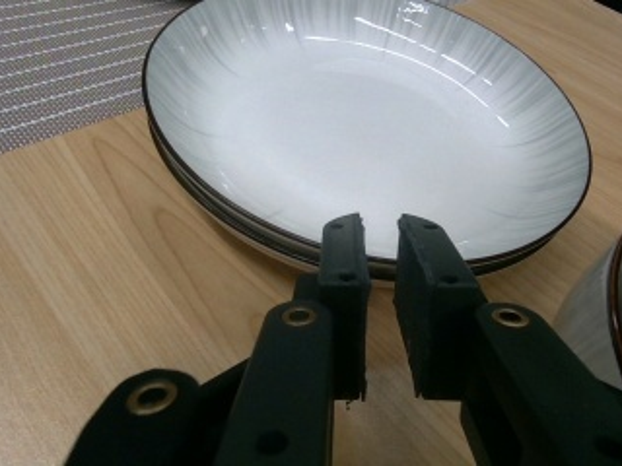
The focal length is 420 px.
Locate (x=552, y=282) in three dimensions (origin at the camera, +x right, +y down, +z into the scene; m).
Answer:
(0.101, 0.021, 0.170)

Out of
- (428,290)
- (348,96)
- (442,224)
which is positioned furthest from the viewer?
(348,96)

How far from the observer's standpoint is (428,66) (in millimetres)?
227

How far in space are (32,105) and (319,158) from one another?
5.14 inches

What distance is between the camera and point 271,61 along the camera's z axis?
0.212 meters

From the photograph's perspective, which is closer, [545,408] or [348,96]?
[545,408]

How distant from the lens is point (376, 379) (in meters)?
0.136

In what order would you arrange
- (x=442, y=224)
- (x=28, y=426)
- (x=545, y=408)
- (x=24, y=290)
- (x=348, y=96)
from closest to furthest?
(x=545, y=408)
(x=28, y=426)
(x=24, y=290)
(x=442, y=224)
(x=348, y=96)

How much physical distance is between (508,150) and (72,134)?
7.68 inches

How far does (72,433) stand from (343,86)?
0.183m

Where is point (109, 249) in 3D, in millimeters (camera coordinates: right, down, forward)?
(-71, 6, 154)

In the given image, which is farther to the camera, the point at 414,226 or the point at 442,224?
the point at 442,224

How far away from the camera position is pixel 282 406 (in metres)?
0.053

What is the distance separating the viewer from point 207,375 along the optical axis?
0.131m

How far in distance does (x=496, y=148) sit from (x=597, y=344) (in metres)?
0.138

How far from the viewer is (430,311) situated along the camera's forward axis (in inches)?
2.92

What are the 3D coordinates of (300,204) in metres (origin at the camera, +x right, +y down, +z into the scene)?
(-0.004, -0.011, 0.169)

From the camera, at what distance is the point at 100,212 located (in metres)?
0.164

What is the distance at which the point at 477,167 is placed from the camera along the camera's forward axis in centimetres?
19.1

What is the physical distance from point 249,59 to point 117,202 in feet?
0.307

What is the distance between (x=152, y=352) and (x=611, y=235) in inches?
8.03

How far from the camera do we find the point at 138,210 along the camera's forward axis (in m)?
0.167

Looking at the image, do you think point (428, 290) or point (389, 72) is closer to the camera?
point (428, 290)
